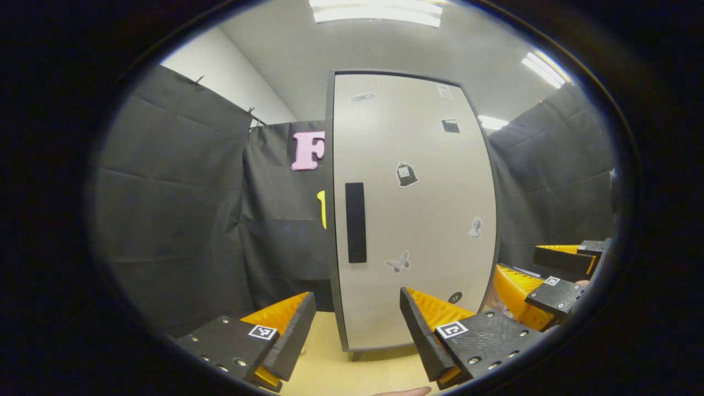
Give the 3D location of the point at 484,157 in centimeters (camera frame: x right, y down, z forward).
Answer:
(31.1, -11.4, 31.1)

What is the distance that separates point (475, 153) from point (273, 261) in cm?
115.3

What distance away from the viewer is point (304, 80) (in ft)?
6.682

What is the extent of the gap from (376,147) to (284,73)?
2.733m

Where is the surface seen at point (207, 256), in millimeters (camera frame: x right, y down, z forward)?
(-796, 356, 696)

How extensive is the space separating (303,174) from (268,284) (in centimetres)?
88.8

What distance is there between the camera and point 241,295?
80.1 centimetres

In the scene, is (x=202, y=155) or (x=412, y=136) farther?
(x=202, y=155)

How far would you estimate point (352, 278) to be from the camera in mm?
302

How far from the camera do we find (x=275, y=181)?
3.681 feet

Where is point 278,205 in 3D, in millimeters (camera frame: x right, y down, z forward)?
(-459, 41, 1066)

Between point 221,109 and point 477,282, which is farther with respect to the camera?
point 221,109

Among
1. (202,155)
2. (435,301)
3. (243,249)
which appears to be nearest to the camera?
(435,301)

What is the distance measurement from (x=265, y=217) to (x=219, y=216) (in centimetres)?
31.2

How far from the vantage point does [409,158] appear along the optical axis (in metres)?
0.319

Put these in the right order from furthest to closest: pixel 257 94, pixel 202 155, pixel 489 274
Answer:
pixel 257 94 → pixel 202 155 → pixel 489 274

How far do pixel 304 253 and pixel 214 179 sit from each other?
771mm

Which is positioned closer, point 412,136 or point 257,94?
point 412,136

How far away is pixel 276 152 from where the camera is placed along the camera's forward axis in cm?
119.6

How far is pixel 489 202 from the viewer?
305 millimetres

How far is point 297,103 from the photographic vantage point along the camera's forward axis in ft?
8.723

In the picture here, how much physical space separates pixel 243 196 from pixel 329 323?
3.323 feet

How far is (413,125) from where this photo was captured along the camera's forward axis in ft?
1.063
